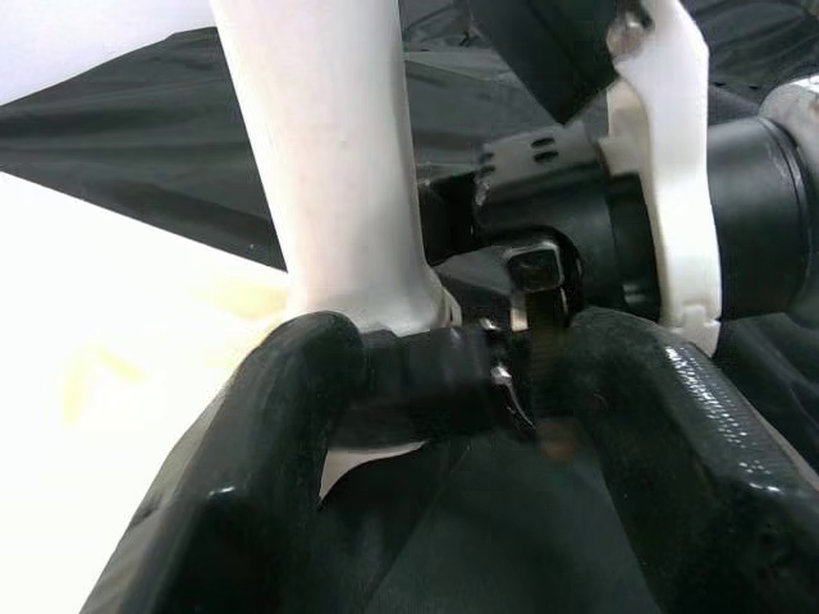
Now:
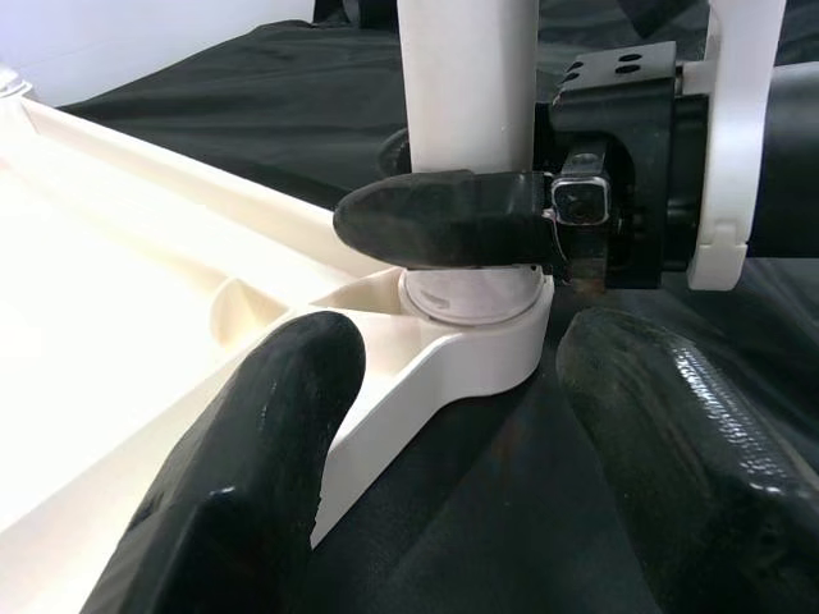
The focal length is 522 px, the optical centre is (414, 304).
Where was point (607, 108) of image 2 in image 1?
moved
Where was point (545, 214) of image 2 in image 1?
moved
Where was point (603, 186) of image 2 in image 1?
moved
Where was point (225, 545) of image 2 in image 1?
on the gripper
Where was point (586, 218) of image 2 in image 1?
moved
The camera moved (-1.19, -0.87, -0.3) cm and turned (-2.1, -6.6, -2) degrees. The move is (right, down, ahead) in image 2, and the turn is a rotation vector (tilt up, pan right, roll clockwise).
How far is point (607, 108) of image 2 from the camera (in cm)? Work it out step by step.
Same point in image 1: it moved, so can't triangulate
Estimated depth ≈ 11.5 cm
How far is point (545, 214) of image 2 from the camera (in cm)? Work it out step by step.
Same point in image 1: it moved, so can't triangulate
Estimated depth ≈ 11.4 cm
